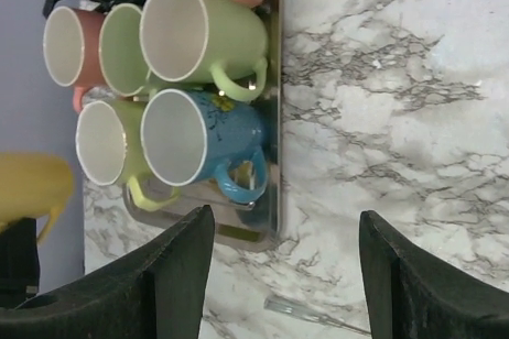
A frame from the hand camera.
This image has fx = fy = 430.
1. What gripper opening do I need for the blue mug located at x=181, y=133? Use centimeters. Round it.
8
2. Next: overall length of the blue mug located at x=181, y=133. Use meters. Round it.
0.12
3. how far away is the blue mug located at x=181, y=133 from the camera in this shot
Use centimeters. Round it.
41
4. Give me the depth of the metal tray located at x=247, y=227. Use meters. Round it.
0.47
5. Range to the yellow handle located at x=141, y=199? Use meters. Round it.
0.40
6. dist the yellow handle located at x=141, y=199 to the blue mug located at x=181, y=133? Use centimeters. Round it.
7
